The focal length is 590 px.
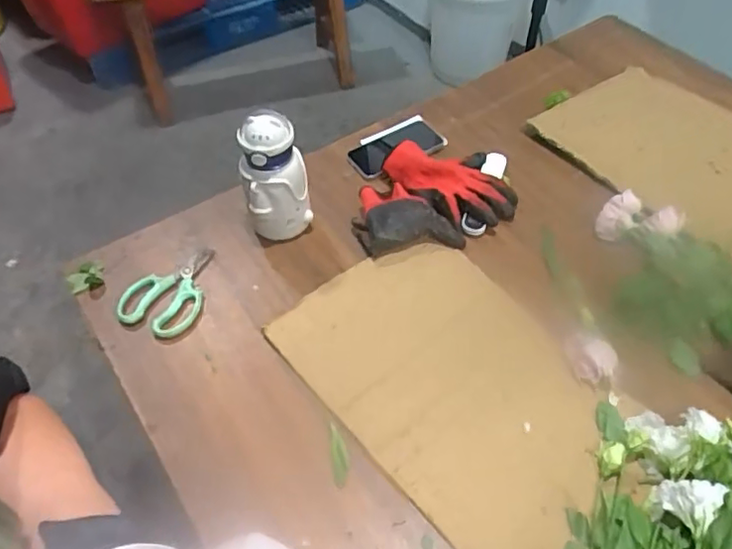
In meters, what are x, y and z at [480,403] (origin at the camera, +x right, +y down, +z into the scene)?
(0.131, 0.147, 0.663)

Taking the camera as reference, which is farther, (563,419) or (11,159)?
(11,159)

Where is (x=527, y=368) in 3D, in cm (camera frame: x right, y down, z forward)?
(19.0, 11.0, 68.4)

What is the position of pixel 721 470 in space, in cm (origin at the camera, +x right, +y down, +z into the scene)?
(34.7, 19.1, 55.9)

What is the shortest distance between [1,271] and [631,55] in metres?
1.664

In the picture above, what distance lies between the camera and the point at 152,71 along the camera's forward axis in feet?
6.700

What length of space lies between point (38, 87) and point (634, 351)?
2.200m

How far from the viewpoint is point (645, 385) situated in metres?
0.661

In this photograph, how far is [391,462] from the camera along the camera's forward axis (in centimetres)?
63.5

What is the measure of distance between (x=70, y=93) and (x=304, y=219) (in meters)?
1.761

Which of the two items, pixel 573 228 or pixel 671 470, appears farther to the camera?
pixel 573 228

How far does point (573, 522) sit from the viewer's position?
0.589 m

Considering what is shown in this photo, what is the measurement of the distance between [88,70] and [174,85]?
323 millimetres

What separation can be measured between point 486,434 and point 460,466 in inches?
1.82

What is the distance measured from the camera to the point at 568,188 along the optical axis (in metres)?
0.874

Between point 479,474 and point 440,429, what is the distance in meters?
0.063

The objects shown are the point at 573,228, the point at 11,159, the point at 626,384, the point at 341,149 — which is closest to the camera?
the point at 626,384

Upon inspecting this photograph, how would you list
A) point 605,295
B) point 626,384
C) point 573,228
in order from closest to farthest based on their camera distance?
1. point 626,384
2. point 605,295
3. point 573,228

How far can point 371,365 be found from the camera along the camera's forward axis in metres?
0.713

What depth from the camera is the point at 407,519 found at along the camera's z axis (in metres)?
0.608

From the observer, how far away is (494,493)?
614 mm

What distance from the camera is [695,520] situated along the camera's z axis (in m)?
0.525

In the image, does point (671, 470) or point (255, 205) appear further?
point (255, 205)
